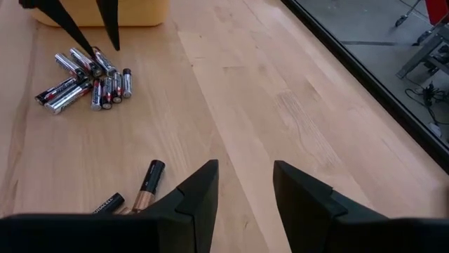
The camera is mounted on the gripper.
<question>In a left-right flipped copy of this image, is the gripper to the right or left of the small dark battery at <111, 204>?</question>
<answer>Left.</answer>
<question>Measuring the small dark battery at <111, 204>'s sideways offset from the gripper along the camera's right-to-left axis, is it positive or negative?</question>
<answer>Positive.</answer>
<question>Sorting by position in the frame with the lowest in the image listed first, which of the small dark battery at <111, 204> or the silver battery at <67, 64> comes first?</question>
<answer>The small dark battery.</answer>
